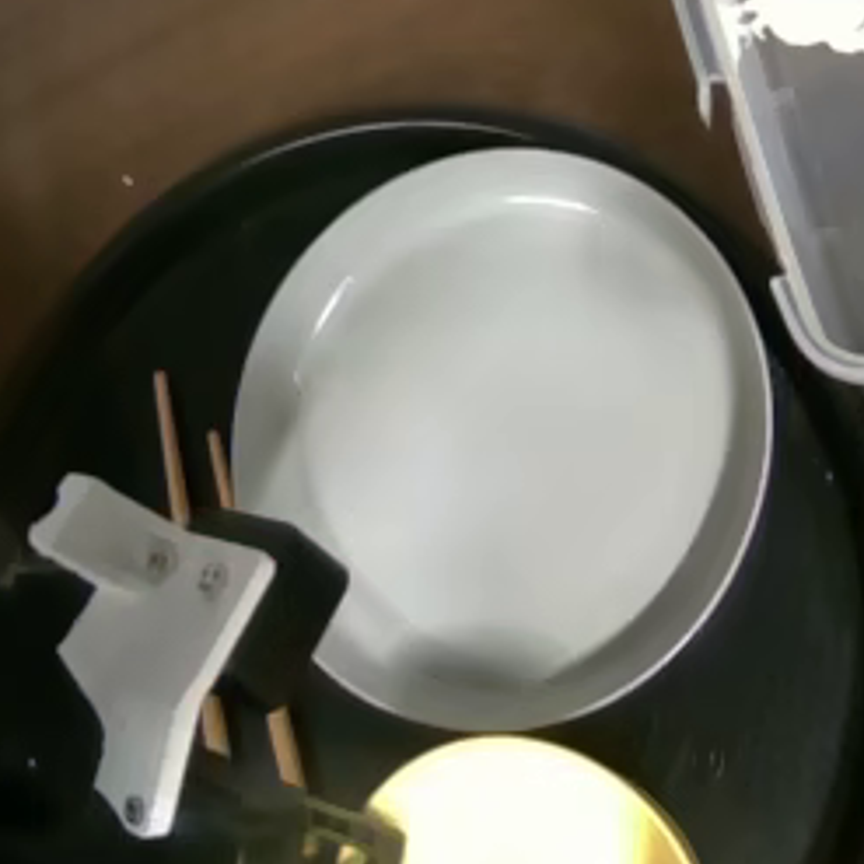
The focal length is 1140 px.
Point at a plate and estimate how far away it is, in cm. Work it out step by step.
Pixel: (501, 414)
Endpoints: (383, 187), (637, 685)
Apparent size = sqrt((637 - 383)**2 + (685 - 187)**2) = 559 px
Real size ~ 19.0 cm
Depth = focal length * real size / apparent size = 1140 * 19.0 / 559 = 38.7 cm
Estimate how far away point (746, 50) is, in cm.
30.7
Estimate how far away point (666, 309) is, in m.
0.365
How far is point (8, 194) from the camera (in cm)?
48.4
